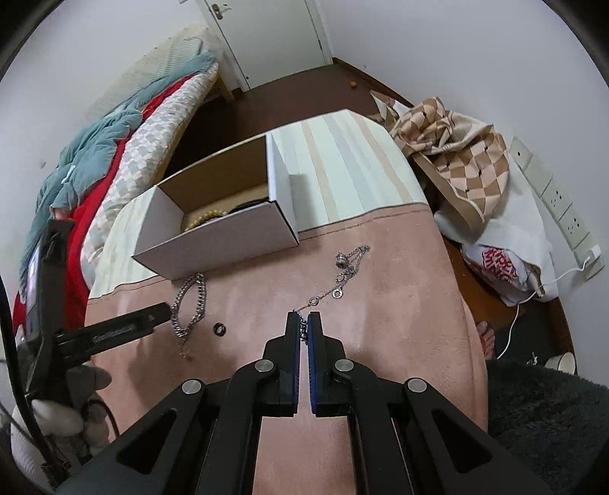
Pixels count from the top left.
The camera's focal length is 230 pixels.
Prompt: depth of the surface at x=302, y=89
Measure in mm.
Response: Approximately 1442 millimetres.

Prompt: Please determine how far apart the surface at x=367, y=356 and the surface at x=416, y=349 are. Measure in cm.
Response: My estimate is 4.0 centimetres.

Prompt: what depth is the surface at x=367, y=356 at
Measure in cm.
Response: Around 16.9 centimetres.

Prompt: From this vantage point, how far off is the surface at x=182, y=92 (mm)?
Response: 879 millimetres or so.

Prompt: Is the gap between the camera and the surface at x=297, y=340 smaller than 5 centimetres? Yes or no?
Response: no

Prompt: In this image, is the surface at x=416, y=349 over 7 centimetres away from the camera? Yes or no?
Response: yes

